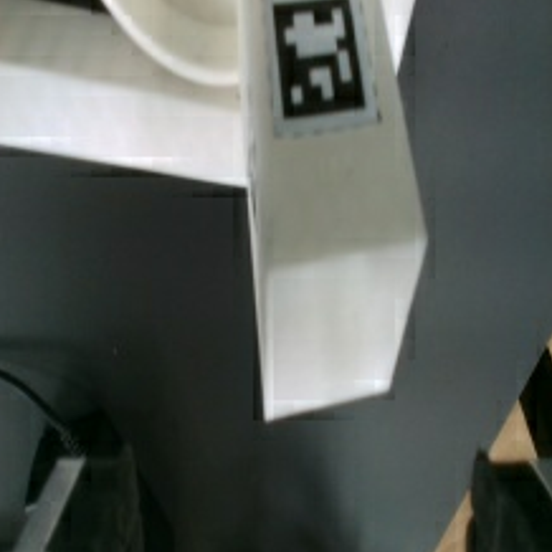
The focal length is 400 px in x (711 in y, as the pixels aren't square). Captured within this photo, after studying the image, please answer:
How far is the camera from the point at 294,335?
92 mm

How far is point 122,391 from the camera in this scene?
0.879 ft

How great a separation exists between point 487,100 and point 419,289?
0.075 meters

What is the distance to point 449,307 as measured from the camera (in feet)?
0.832

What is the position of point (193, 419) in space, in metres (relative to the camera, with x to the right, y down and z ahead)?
(-0.059, 0.057, 0.286)

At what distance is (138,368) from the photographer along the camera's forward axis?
259 millimetres

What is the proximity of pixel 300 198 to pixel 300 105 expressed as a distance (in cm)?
1.4

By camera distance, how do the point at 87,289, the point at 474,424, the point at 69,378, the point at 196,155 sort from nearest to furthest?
the point at 196,155, the point at 87,289, the point at 69,378, the point at 474,424

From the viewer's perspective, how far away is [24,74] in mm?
142

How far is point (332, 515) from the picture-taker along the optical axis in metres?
0.358

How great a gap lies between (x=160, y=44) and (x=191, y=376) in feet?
0.491

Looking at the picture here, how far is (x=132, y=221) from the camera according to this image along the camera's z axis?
0.211 metres

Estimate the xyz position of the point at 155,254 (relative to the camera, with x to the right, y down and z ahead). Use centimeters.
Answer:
(-6.6, -0.7, 22.1)

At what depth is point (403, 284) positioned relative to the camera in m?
0.090

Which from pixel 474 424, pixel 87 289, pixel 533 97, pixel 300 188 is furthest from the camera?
pixel 474 424

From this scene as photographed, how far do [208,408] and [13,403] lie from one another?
0.127m

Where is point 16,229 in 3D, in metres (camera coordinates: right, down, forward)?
(-0.134, -0.014, 0.208)

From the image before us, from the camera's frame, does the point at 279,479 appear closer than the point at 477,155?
No

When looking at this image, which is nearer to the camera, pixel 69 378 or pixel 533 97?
pixel 533 97

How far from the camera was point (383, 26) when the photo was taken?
3.96 inches

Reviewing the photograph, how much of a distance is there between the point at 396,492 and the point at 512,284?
5.81 inches

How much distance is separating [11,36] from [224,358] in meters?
0.153

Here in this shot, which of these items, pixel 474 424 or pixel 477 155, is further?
pixel 474 424
